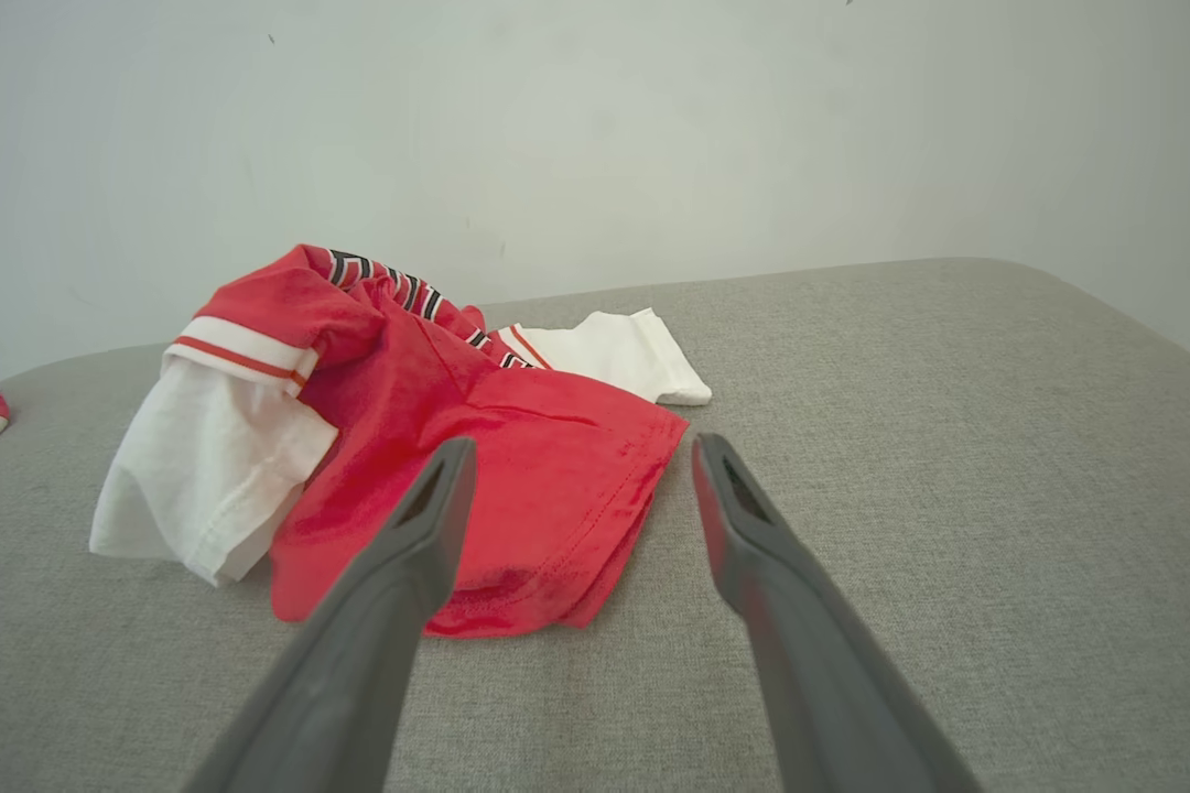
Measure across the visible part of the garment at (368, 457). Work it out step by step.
True span ≈ 19.3 cm
Edge pixels: (161, 378), (628, 557)
Apparent span = √((628 − 161)² + (557 − 378)²) = 500 px
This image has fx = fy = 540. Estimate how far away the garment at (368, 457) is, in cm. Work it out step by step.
Distance = focal length × true span / apparent span = 540 × 19.3 / 500 = 20.8 cm
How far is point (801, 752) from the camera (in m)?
0.06
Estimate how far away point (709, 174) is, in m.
0.58
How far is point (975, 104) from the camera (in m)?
0.53
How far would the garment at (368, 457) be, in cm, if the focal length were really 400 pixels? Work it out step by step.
Distance = focal length × true span / apparent span = 400 × 19.3 / 500 = 15.4 cm
